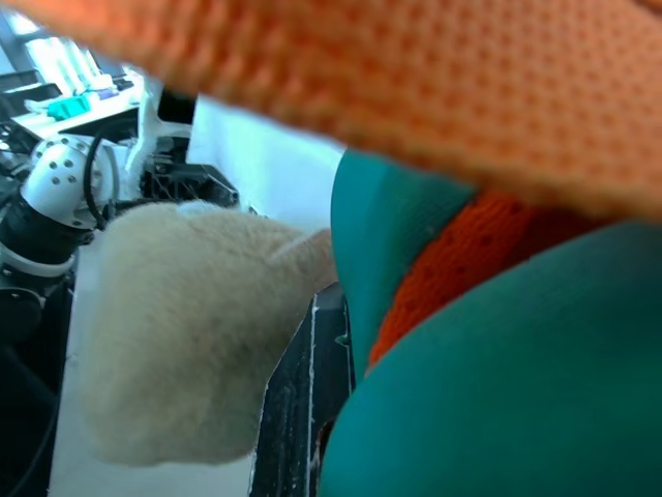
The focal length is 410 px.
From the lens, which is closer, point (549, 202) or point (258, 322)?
point (549, 202)

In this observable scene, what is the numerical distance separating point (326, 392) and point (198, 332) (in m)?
0.04

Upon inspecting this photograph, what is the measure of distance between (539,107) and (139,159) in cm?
25.3

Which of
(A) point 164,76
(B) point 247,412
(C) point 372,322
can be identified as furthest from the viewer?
(B) point 247,412

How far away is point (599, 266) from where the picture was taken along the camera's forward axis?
0.154 ft

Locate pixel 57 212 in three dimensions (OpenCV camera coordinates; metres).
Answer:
(-0.201, -0.027, 0.303)

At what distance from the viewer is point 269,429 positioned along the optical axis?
61mm

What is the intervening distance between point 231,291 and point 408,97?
6.0 centimetres

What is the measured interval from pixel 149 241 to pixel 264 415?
0.05 m

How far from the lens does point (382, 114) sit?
0.124 ft

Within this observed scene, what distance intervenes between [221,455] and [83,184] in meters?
0.28

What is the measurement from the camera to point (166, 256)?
0.09 m

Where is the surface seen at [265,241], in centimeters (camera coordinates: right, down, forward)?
(-1.4, -0.2, 9.2)

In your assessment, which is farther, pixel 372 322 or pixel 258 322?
pixel 258 322

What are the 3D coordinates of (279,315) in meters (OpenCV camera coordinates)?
(-0.010, 0.014, 0.088)

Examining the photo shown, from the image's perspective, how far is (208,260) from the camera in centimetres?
8.6

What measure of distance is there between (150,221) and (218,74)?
6.0cm

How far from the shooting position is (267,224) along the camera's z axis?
0.318ft

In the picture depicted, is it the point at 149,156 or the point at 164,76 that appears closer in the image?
the point at 164,76

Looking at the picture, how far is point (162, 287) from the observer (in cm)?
9.0

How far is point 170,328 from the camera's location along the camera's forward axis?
8.8 cm

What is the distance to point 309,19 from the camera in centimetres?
3.9

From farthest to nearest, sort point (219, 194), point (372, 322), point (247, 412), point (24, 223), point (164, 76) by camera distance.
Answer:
point (24, 223) > point (219, 194) > point (247, 412) > point (372, 322) > point (164, 76)
